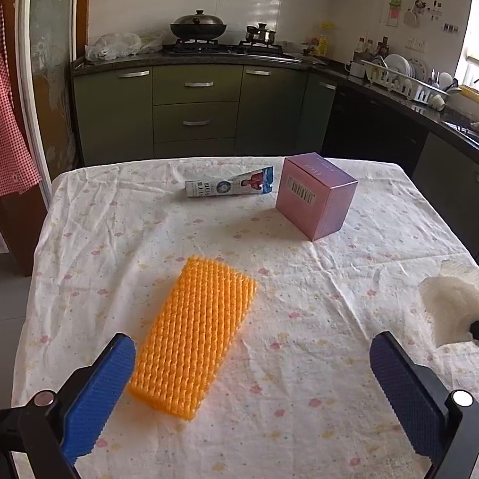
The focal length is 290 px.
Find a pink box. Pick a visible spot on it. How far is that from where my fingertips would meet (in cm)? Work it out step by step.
Where the fingertips would meet: pixel (248, 334), depth ~ 13.1 cm
Pink box: pixel (315, 192), depth ~ 31.3 cm
Ahead = object depth - fingertip depth = 31.3 - 13.1 = 18.2 cm
Right of the fingertips ~ 7.5 cm
Down from the fingertips ~ -10.8 cm
Straight-line distance = sqrt(ahead**2 + right**2 + down**2) = sqrt(18.2**2 + 7.5**2 + (-10.8)**2) = 22.5 cm
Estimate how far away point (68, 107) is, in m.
1.06
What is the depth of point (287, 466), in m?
0.17
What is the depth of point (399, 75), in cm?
110.1
